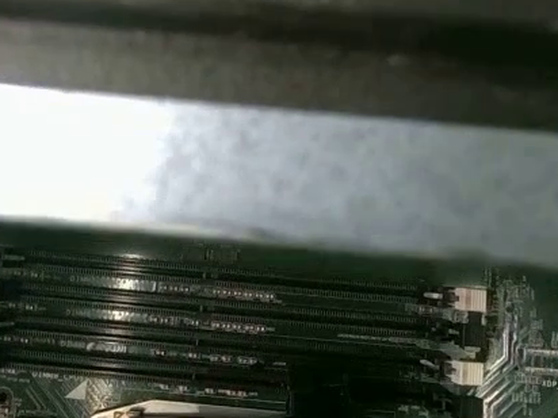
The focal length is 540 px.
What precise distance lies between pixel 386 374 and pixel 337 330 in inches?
0.78

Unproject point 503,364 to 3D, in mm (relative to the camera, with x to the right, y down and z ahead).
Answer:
(71, 49, 171)

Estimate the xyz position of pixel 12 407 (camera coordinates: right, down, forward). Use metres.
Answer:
(-0.082, 0.061, 0.168)

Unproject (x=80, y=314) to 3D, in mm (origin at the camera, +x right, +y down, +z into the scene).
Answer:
(-62, 33, 170)

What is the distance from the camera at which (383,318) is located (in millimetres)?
169

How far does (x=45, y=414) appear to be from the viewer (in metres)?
0.168

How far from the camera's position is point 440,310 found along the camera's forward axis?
0.165 meters

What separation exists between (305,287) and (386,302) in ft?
0.085

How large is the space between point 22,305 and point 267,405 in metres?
0.082

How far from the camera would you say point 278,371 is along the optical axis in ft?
0.551

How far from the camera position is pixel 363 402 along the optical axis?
0.167 metres

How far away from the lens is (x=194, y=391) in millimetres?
168

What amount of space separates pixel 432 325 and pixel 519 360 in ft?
0.104

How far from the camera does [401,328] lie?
0.553 feet

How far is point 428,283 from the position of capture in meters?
0.170

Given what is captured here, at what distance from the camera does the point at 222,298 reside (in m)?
0.171

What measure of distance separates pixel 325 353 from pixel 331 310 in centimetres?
1.3
